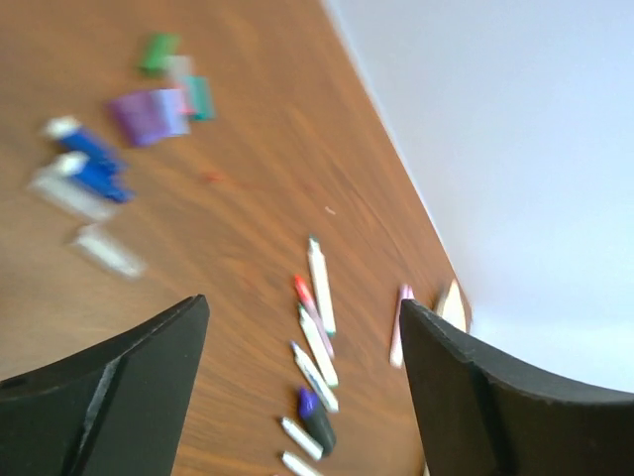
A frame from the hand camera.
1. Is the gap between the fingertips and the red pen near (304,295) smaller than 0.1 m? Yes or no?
no
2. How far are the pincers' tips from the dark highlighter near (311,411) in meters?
0.263 m
